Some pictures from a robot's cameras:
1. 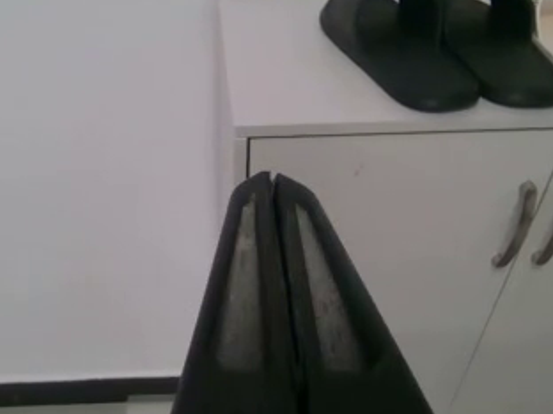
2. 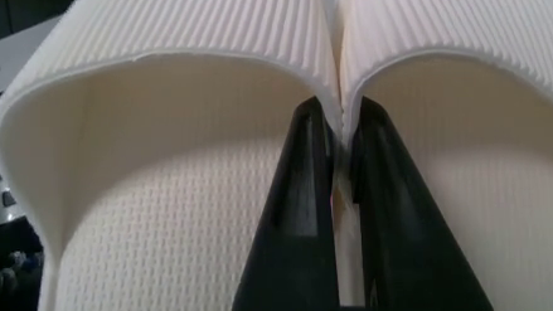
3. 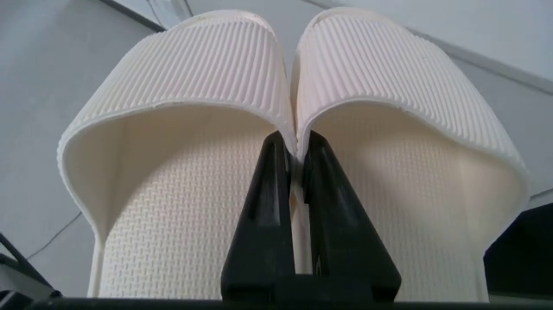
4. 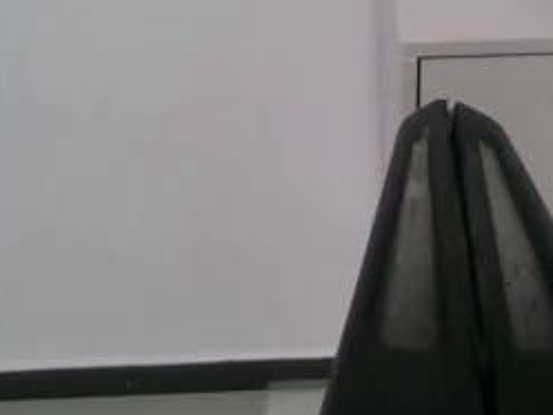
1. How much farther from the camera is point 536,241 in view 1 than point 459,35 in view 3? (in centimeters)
7.7 centimetres
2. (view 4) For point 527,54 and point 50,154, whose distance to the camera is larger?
Point 50,154
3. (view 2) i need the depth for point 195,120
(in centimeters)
Around 17.2 centimetres
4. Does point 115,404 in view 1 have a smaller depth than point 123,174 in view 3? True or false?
False
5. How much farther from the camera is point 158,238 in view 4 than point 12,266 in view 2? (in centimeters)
44.7 centimetres
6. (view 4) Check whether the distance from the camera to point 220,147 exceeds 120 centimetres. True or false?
False
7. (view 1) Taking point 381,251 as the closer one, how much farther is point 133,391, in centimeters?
Around 46.0 centimetres
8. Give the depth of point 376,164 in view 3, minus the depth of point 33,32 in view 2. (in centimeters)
-20.9 centimetres
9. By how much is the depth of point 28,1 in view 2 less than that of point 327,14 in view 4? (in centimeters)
22.2 centimetres
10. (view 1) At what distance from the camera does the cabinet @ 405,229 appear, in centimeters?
Around 42.0 centimetres
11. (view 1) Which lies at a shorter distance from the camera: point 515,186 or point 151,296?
Point 515,186
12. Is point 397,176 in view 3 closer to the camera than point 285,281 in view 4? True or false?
True
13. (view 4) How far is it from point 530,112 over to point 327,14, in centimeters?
Around 27.8 centimetres
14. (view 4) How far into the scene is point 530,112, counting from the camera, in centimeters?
Around 35.9 centimetres
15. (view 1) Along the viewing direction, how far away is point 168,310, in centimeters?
Around 79.4 centimetres
